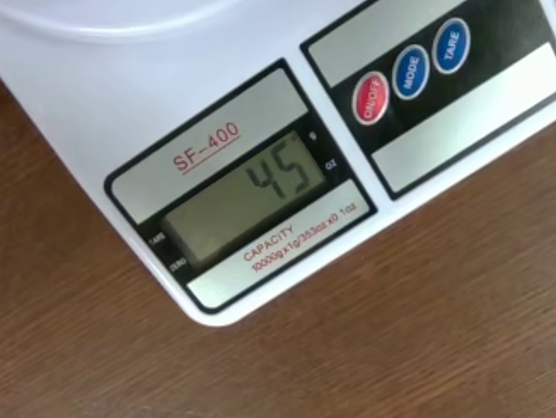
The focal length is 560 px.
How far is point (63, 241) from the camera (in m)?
0.197
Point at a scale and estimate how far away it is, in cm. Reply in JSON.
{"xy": [263, 99], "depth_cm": 16.7}
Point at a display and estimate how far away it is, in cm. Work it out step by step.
Location: (273, 178)
Edge pixels: (177, 241), (310, 155)
Apparent size = √((310 - 177)² + (241 - 155)²) = 158 px
Physical size ≈ 5.1 cm
Depth = focal length · physical size / apparent size = 560 · 5.1 / 158 = 18.1 cm
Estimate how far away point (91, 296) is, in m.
0.202
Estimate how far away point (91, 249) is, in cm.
19.8
